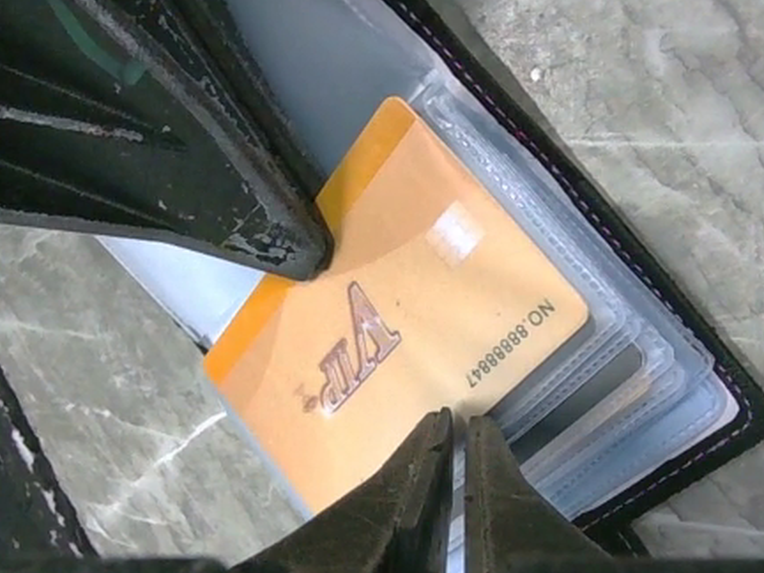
How far is the gold credit card at [443, 306] beyond where the jaws currently end, along the gripper axis? Answer in inches.
Answer: 0.7 inches
Side offset from my fingertips to the gold credit card at [443, 306]? Answer in inches.
Answer: left: 0.1 inches
